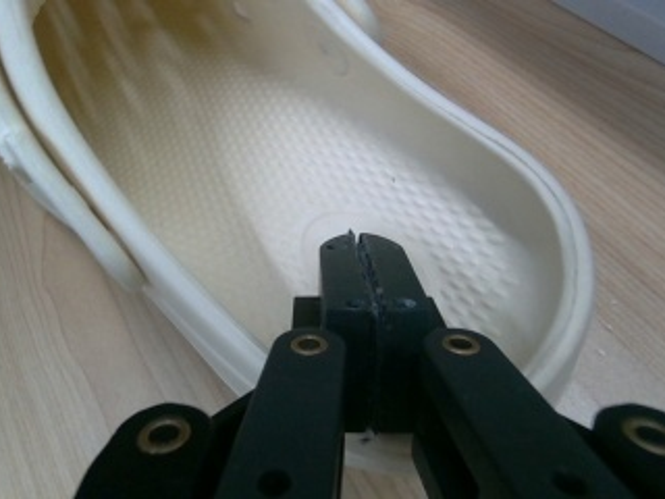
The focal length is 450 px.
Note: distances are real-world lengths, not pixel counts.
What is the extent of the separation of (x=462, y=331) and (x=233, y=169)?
121 mm

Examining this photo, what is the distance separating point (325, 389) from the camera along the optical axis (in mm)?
62

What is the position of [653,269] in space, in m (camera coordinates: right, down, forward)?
(0.095, 0.006, 0.136)

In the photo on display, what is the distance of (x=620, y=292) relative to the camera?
134 mm

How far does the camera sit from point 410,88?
0.496ft

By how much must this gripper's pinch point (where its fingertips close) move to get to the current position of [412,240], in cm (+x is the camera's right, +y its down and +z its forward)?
(2.0, -0.9, 3.4)

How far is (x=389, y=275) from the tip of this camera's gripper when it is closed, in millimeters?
23

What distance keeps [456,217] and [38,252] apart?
15.9cm

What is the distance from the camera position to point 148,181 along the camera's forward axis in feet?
0.572

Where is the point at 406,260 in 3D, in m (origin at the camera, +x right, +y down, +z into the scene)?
(0.016, 0.002, 0.097)

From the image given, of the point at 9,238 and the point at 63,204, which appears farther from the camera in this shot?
the point at 9,238

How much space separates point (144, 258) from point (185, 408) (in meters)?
0.042

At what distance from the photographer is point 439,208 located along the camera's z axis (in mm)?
150

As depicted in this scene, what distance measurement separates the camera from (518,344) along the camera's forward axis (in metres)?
0.116

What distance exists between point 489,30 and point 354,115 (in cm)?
7.0

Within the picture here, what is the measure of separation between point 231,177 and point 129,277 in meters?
0.079

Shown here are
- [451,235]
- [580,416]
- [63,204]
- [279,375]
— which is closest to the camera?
[279,375]

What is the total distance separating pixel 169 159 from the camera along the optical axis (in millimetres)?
177

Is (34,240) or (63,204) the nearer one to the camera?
(63,204)

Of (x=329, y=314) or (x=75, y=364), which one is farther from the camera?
(x=75, y=364)

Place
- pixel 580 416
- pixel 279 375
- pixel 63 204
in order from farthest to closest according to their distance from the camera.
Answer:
pixel 580 416 > pixel 63 204 > pixel 279 375

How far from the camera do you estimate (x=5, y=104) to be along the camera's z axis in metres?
0.087

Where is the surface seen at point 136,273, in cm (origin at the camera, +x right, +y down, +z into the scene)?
(-4.4, 0.5, 9.9)

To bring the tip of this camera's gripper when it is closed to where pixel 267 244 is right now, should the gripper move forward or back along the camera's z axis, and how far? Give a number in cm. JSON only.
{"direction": "forward", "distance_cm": 4.7}

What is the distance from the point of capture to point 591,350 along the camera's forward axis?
0.120m

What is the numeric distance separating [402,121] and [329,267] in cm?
8.4

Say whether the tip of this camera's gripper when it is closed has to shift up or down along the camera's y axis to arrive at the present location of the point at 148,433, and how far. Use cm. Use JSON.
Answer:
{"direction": "down", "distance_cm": 1.6}
